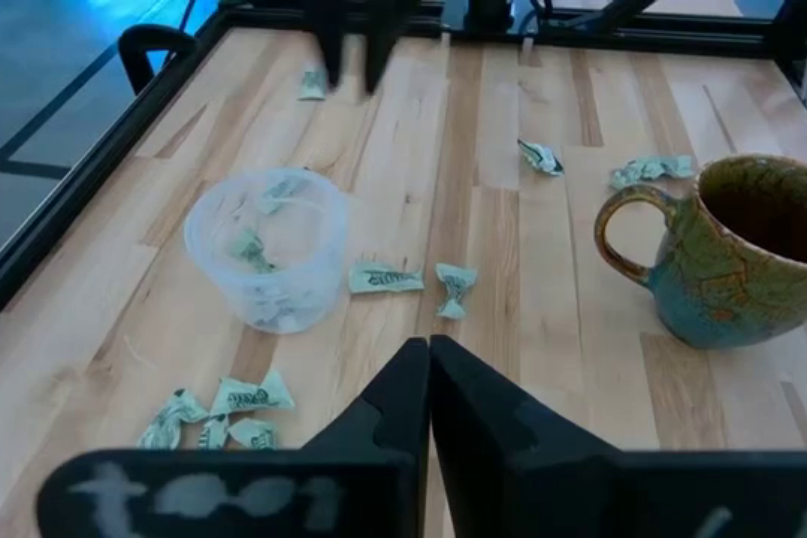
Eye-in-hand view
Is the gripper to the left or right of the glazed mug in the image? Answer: left
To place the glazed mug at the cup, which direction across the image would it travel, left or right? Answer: left
